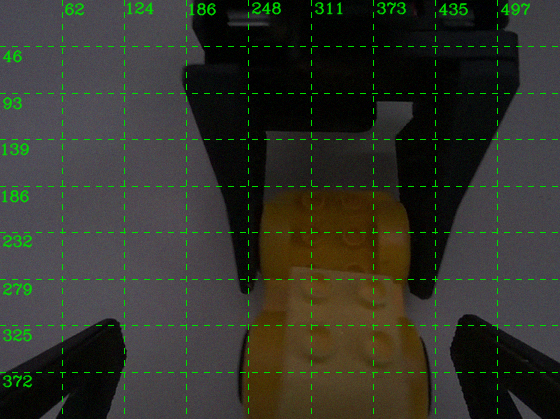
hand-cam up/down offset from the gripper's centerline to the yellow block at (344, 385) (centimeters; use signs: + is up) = -1.0
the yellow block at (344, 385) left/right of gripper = right
